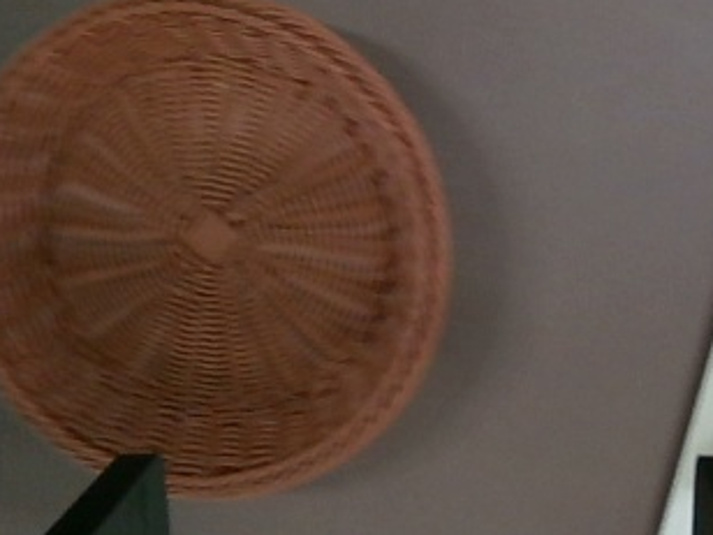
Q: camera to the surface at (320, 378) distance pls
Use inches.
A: 22 inches
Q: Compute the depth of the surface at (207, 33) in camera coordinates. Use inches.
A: 20 inches
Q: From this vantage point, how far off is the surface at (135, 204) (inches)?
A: 23 inches
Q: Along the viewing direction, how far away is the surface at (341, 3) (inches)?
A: 21 inches
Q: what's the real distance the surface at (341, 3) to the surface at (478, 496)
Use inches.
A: 13 inches
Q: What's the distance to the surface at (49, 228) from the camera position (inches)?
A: 23 inches
